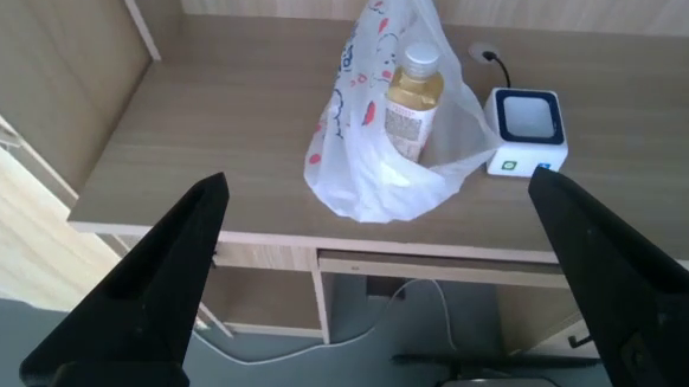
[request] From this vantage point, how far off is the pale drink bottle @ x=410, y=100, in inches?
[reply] ~17.5 inches
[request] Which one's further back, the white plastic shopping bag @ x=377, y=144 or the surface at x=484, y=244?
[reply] the surface at x=484, y=244
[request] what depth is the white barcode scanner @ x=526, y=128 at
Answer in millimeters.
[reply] ~524 millimeters
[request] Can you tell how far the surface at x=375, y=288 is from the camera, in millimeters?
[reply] ~1185 millimeters
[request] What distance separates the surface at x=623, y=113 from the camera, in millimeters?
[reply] ~628 millimeters
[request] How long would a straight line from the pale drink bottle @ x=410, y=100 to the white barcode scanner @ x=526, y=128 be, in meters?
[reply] ~0.186 meters
